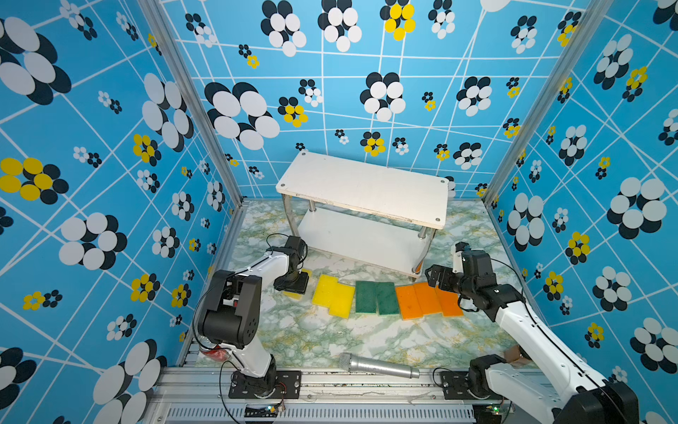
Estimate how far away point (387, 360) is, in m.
0.796
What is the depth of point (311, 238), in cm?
100.5
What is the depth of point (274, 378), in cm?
68.8
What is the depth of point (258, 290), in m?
0.501
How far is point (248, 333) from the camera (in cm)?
48.3
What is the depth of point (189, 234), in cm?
90.3
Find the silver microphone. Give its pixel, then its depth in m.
(348, 361), 0.754 m
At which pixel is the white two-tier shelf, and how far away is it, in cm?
(387, 225), 105.9 cm
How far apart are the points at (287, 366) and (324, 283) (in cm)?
28.6
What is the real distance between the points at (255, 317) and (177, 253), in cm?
51.1
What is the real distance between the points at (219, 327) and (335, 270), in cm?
55.3
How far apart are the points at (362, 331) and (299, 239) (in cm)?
36.9
